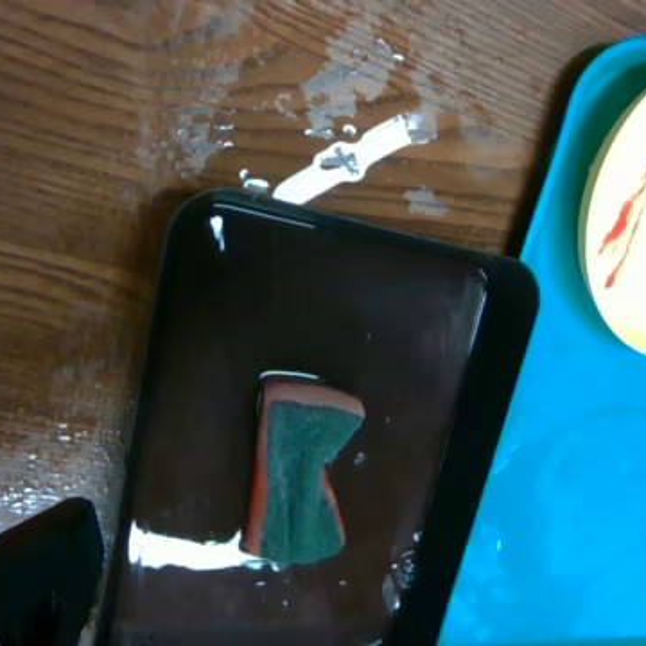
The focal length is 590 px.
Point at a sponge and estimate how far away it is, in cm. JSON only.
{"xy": [313, 415], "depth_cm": 29.5}
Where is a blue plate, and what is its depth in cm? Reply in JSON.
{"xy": [603, 463], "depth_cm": 40.4}
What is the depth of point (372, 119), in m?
0.295
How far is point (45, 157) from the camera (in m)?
0.250
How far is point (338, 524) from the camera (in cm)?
32.0
